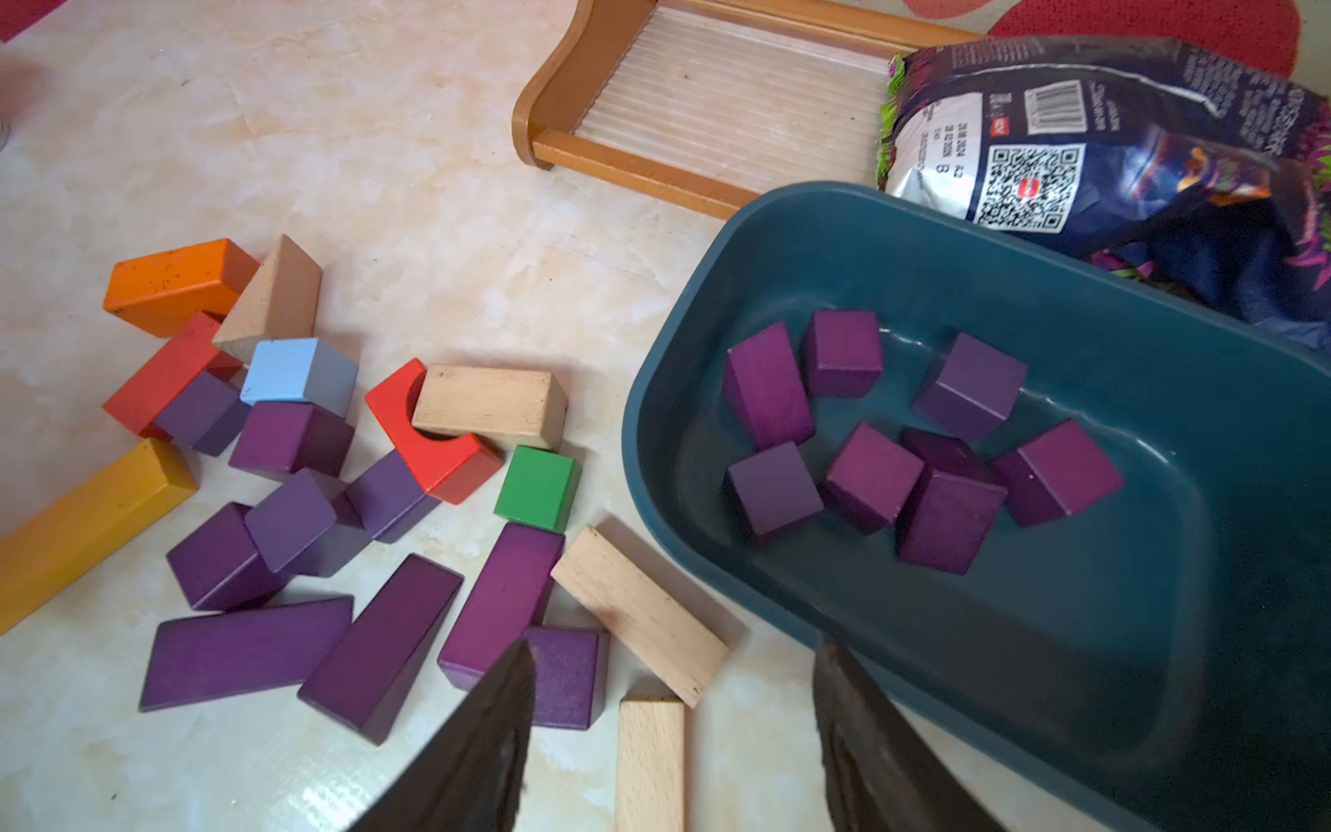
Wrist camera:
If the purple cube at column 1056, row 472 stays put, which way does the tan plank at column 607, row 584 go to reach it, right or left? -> Right
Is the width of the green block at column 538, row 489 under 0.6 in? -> No
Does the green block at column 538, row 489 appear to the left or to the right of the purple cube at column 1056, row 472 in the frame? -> Left
